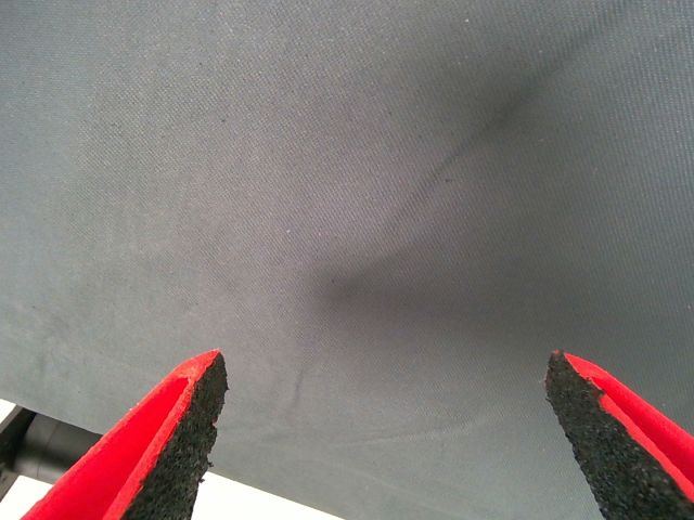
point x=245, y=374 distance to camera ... 189 mm
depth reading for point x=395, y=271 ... 154 mm
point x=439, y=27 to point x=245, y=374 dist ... 155 mm
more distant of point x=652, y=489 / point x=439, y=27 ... point x=439, y=27
